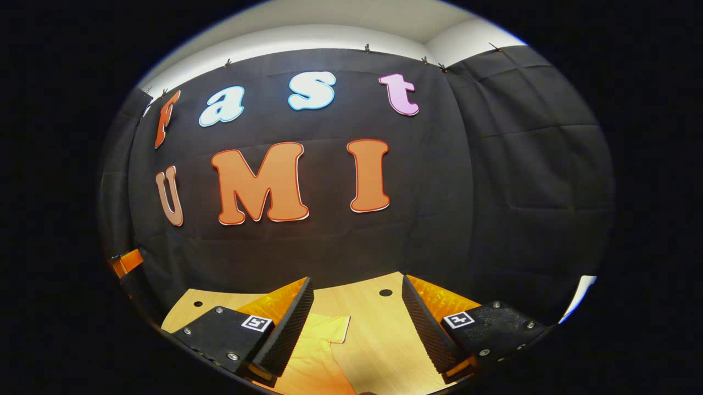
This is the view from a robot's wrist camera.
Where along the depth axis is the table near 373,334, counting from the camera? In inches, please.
14.3
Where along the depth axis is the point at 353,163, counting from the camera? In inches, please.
24.1
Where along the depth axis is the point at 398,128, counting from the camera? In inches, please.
25.3
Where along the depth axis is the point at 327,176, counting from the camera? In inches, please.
23.4
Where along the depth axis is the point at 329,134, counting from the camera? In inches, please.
22.7
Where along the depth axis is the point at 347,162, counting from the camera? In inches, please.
23.9
